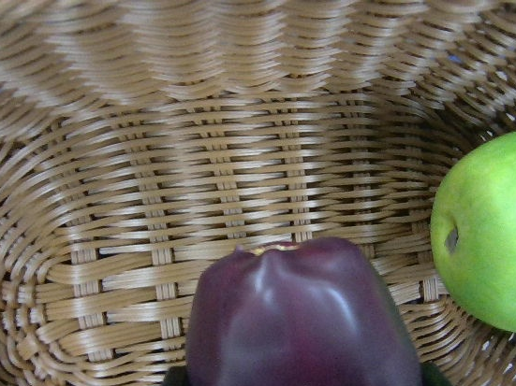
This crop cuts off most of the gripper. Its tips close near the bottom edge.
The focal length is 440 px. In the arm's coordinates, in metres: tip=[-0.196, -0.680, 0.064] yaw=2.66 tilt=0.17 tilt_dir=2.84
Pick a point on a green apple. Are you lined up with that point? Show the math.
Green apple: pixel (505, 234)
Going straight down, the gripper lands at: (299, 380)
Offset right in the image ≈ 0.073 m
Offset up in the image ≈ 0.053 m
Image right, in the arm's axes = (cos(yaw), sin(yaw)) = (cos(2.66), sin(2.66)) = (-0.886, 0.463)
Image up, in the arm's axes = (-sin(yaw), cos(yaw)) = (-0.463, -0.886)
Move = offset right × image right + offset up × image up = 0.073 × (-0.886, 0.463) + 0.053 × (-0.463, -0.886) = (-0.089, -0.013) m
Goal = tip + move = (-0.196, -0.680) + (-0.089, -0.013) = (-0.285, -0.693) m
Distance to move = √((-0.089)² + (-0.013)²) = 0.090 m
Lined up (within 0.02 m)? 0.090 ≥ 0.02, so no
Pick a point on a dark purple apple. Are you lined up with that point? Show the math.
Dark purple apple: pixel (302, 346)
Going straight down, the gripper lands at: (299, 380)
Offset right in the image ≈ -0.004 m
Offset up in the image ≈ 0.022 m
Image right, in the arm's axes = (cos(yaw), sin(yaw)) = (cos(2.66), sin(2.66)) = (-0.886, 0.463)
Image up, in the arm's axes = (-sin(yaw), cos(yaw)) = (-0.463, -0.886)
Move = offset right × image right + offset up × image up = -0.004 × (-0.886, 0.463) + 0.022 × (-0.463, -0.886) = (-0.007, -0.021) m
Goal = tip + move = (-0.196, -0.680) + (-0.007, -0.021) = (-0.203, -0.701) m
Distance to move = √((-0.007)² + (-0.021)²) = 0.022 m
Lined up (within 0.02 m)? 0.022 ≥ 0.02, so no
